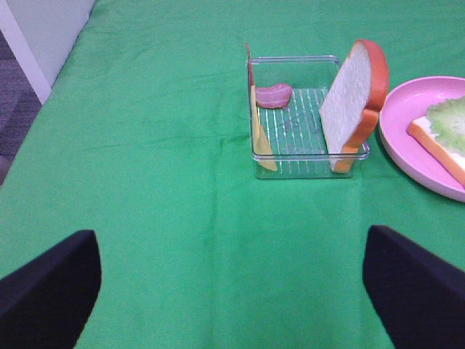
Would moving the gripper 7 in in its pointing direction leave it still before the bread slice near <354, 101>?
yes
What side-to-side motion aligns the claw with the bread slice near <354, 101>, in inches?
right 5.5 in
